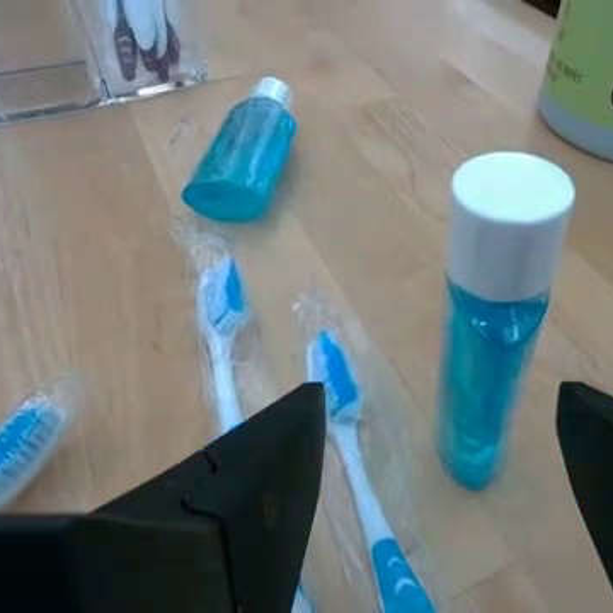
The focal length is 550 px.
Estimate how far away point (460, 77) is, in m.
0.329
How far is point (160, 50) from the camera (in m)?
0.298
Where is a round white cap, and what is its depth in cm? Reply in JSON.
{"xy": [511, 206], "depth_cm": 9.5}
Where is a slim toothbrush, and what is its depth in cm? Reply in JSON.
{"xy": [322, 356], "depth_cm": 16.4}
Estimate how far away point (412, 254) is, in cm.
21.9
